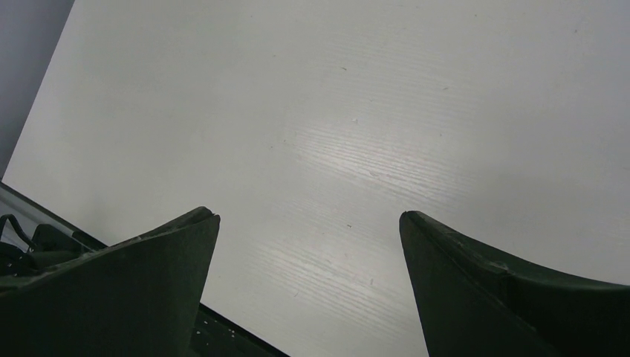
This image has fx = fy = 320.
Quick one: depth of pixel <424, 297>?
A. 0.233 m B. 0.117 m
B.
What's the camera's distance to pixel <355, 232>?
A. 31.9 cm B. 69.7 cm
A.
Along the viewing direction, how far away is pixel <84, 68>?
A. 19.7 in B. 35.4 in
A.
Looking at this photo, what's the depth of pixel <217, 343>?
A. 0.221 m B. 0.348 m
B.
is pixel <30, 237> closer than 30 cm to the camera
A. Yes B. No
B.
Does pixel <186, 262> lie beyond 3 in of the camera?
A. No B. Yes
B.
